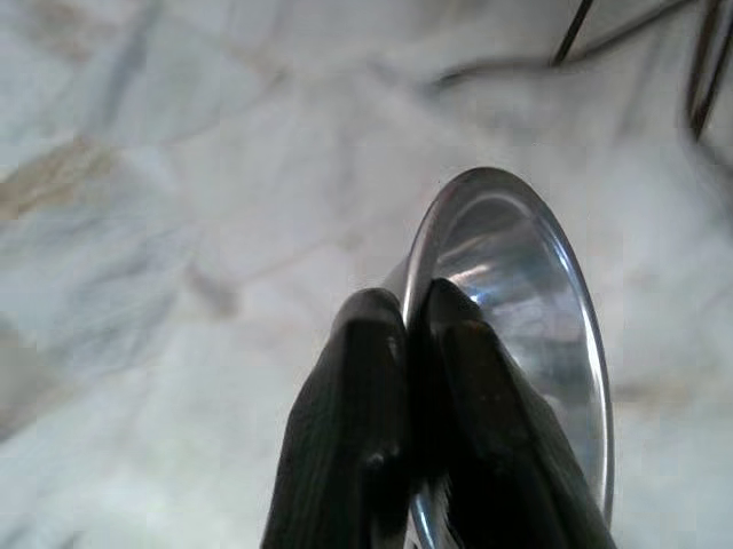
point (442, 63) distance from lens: 93 centimeters
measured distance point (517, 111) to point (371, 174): 32 centimeters
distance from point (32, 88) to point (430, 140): 78 centimeters
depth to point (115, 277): 82 centimeters
